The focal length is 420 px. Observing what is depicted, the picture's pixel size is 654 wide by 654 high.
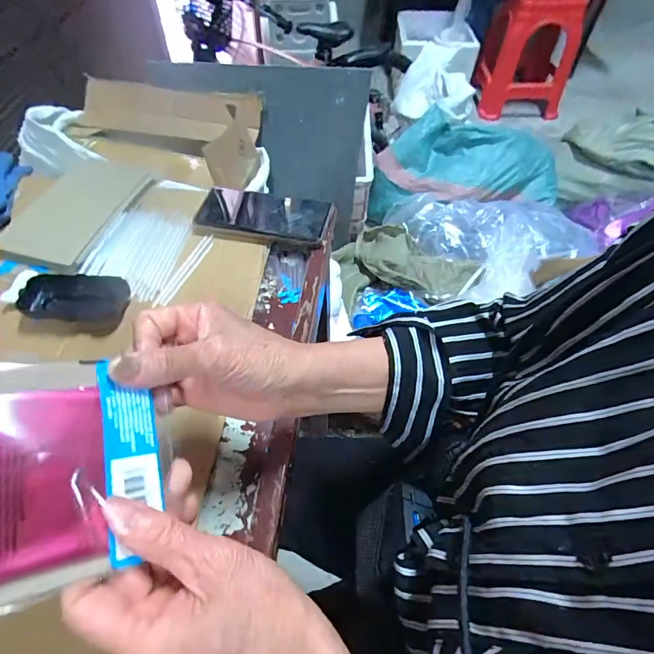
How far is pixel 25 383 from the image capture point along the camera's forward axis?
216mm

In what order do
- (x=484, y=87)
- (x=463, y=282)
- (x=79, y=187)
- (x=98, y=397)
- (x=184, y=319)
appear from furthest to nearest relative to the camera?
(x=484, y=87), (x=463, y=282), (x=79, y=187), (x=184, y=319), (x=98, y=397)

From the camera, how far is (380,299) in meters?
1.08

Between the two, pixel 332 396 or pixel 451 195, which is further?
pixel 451 195

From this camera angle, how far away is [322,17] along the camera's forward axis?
1.86 metres

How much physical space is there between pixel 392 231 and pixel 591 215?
2.356 ft

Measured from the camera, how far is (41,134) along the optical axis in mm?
812

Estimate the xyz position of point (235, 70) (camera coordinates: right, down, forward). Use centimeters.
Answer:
(-21.5, -60.3, 98.3)

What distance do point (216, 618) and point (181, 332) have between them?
0.17 meters

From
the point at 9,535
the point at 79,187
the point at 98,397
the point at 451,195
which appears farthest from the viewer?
the point at 451,195

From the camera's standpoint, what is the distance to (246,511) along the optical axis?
33.1 cm

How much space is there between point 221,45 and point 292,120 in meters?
0.71

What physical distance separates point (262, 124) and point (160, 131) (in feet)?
0.80

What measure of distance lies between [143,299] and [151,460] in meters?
0.26

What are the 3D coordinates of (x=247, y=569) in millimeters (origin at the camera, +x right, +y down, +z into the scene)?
(-42, 128, 214)

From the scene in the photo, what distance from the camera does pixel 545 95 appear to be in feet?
7.57

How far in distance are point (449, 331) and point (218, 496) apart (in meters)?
0.24

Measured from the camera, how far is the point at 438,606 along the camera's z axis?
0.831 feet

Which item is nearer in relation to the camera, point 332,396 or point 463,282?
point 332,396

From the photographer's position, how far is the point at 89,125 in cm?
98.0

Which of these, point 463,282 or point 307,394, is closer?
point 307,394

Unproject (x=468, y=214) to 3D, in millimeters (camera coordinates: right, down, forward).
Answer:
(442, -351, 1323)

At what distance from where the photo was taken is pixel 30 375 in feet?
0.72
